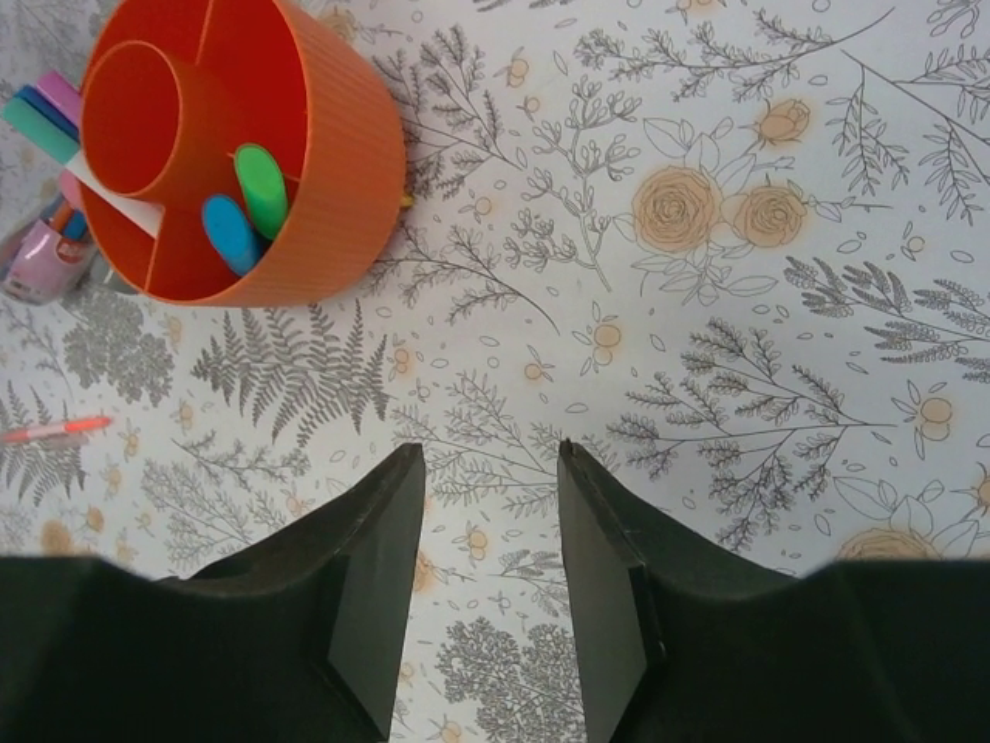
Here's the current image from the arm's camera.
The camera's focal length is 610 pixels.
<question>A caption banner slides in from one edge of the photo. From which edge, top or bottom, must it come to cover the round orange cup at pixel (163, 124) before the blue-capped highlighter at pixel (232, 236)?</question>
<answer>top</answer>
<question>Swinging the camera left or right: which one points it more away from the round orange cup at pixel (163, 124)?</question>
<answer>right</answer>
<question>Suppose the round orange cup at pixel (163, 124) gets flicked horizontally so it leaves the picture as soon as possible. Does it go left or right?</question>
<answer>left</answer>
